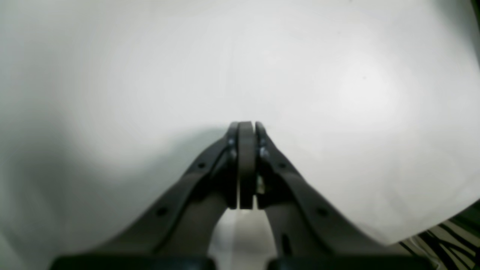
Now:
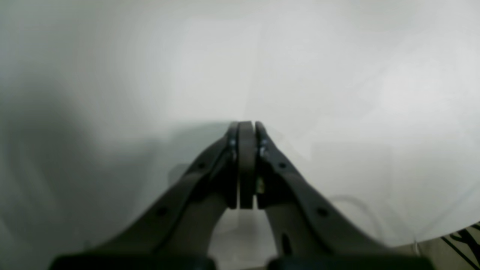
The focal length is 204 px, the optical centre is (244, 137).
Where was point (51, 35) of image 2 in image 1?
out of view
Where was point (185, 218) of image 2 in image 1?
on the gripper
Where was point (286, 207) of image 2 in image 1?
on the gripper
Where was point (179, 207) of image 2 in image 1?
on the gripper
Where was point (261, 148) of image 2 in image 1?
on the gripper
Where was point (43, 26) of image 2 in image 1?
out of view
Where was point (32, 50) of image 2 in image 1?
out of view
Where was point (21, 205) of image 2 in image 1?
out of view
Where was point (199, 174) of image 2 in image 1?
on the gripper
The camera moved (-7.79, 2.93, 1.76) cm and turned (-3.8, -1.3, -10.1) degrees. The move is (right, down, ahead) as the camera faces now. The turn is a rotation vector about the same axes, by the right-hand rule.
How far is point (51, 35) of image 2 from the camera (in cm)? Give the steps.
Match in image 1: out of view, so can't triangulate
Estimated depth ≈ 12.6 cm
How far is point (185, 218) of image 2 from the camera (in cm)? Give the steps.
Match in image 1: it moves with the camera, so can't triangulate
Estimated depth ≈ 6.4 cm
